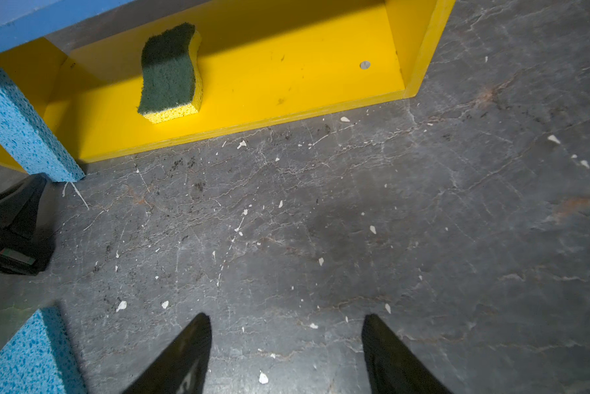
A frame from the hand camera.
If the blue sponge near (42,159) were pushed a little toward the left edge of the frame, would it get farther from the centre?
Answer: yes
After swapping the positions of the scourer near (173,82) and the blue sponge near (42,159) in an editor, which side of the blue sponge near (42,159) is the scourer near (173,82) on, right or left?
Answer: left
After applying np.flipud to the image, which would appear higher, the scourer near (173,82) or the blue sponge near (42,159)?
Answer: the blue sponge
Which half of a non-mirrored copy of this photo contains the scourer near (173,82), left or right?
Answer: left
